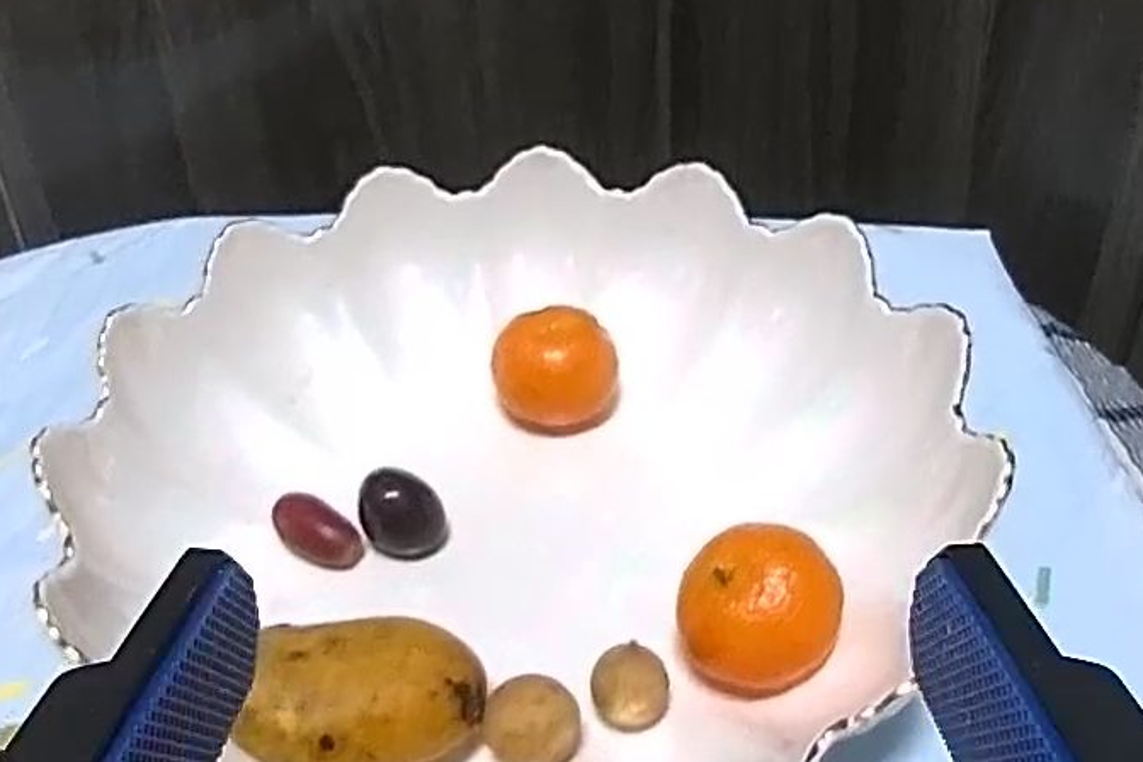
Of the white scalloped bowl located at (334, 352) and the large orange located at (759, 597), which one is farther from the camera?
The white scalloped bowl.
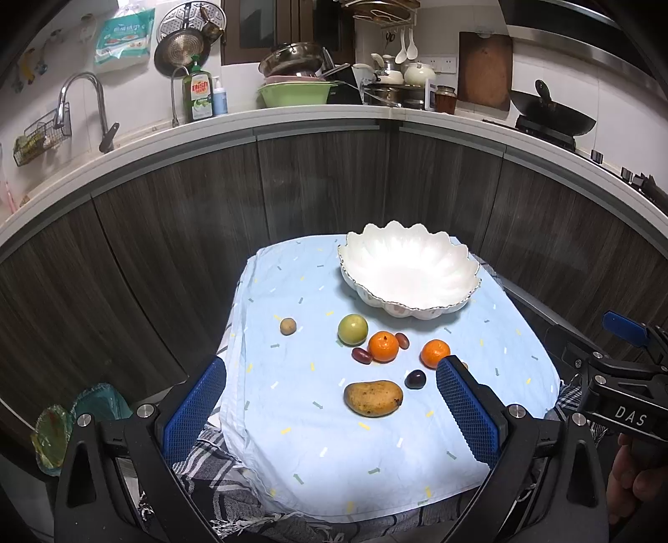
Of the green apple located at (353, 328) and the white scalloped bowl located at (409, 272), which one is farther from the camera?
The white scalloped bowl.
